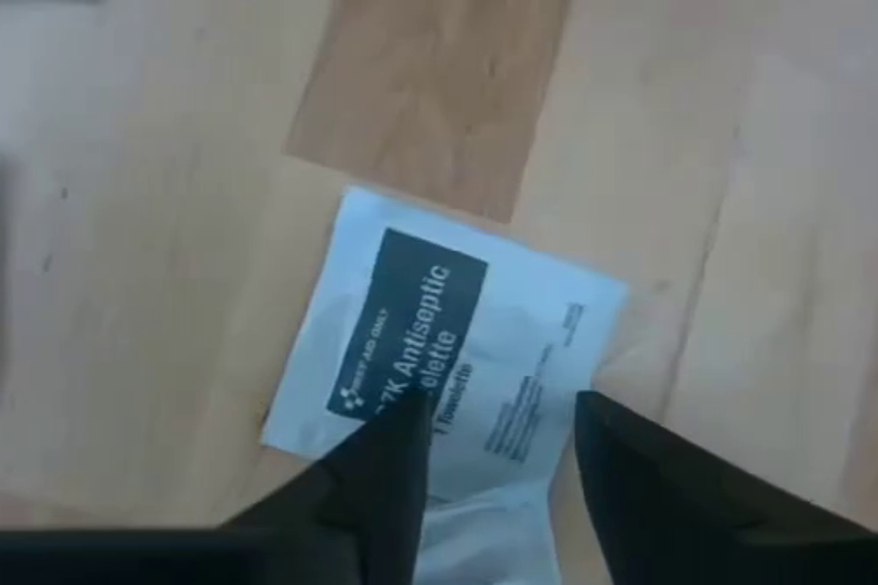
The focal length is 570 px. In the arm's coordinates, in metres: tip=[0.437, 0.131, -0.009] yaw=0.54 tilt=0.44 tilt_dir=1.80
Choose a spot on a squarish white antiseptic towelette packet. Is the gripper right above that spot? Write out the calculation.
Squarish white antiseptic towelette packet: pixel (445, 363)
Where the gripper would land: (503, 411)
Error right in the picture: about -0.012 m
Error up in the picture: about 0.009 m
Picture right, in the arm's axes = (cos(yaw), sin(yaw)) = (cos(0.54), sin(0.54)) = (0.858, 0.514)
Picture up, in the arm's axes = (-sin(yaw), cos(yaw)) = (-0.514, 0.858)
Move = error right * picture right + error up * picture up = -0.012 * (0.858, 0.514) + 0.009 * (-0.514, 0.858) = (-0.015, 0.002) m
Target = tip + move = (0.437, 0.131) + (-0.015, 0.002) = (0.422, 0.133) m
Distance to move = sqrt((-0.015)^2 + 0.002^2) = 0.015 m
Lined up (within 0.02 m)? 0.015 < 0.02, so yes
